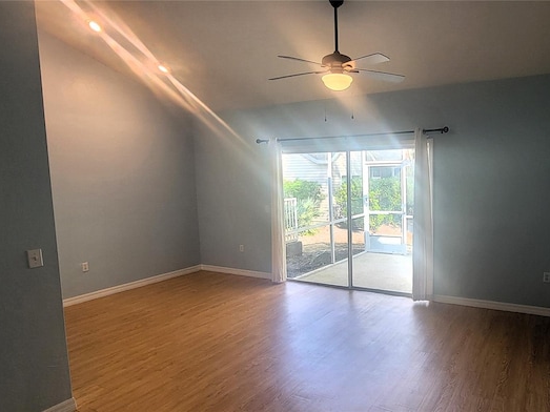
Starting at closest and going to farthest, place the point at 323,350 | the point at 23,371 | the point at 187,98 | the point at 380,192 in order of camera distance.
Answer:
the point at 23,371, the point at 323,350, the point at 380,192, the point at 187,98

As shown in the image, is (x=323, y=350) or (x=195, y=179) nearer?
(x=323, y=350)

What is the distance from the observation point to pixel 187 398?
2.82 meters

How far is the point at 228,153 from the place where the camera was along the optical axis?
629cm

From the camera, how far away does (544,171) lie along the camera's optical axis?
153 inches

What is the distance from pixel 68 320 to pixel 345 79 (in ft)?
13.1

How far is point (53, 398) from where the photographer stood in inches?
105

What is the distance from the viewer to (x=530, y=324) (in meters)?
3.81

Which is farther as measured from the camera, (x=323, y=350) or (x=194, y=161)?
(x=194, y=161)

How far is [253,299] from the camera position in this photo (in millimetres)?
5067

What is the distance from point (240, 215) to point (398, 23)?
3826 mm

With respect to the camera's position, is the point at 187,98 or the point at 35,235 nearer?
the point at 35,235

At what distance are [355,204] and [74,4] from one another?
395 centimetres

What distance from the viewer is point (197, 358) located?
3432mm

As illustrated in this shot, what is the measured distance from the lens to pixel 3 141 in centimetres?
241

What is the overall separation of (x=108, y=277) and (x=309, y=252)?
9.43 ft

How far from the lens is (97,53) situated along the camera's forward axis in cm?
511

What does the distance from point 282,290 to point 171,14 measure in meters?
3.60

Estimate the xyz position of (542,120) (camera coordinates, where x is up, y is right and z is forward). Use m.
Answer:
(0.90, 2.79, 3.87)

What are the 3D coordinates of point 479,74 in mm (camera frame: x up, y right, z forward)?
(1414, 2185, 4011)

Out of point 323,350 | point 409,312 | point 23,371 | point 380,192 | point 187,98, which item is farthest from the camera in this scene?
point 187,98

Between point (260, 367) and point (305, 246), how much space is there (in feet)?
9.34

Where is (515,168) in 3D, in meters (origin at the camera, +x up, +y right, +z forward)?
(0.41, 2.62, 4.04)
